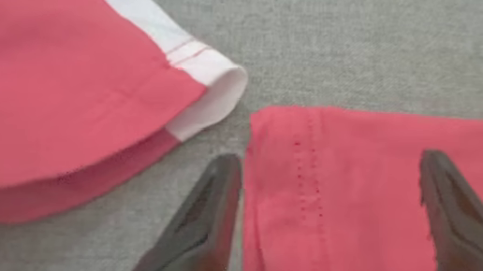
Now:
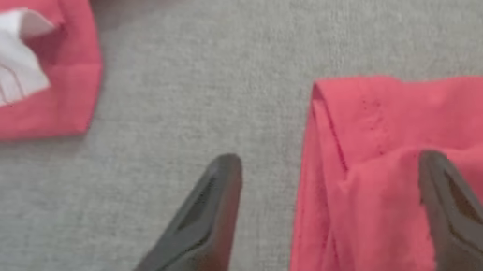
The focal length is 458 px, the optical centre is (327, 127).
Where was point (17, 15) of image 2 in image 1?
out of view
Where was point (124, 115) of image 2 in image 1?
out of view
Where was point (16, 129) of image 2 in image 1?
out of view
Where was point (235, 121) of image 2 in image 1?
out of view
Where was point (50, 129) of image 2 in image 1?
out of view
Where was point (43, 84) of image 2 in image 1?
out of view
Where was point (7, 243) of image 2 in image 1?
out of view
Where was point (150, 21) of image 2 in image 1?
out of view
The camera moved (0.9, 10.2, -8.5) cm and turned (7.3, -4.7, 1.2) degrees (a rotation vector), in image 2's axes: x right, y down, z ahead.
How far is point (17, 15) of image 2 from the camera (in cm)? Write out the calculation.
Match in image 1: out of view, so can't triangulate
Depth ≈ 13.7 cm
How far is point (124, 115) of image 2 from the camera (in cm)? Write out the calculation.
Match in image 1: out of view, so can't triangulate
Depth ≈ 15.7 cm
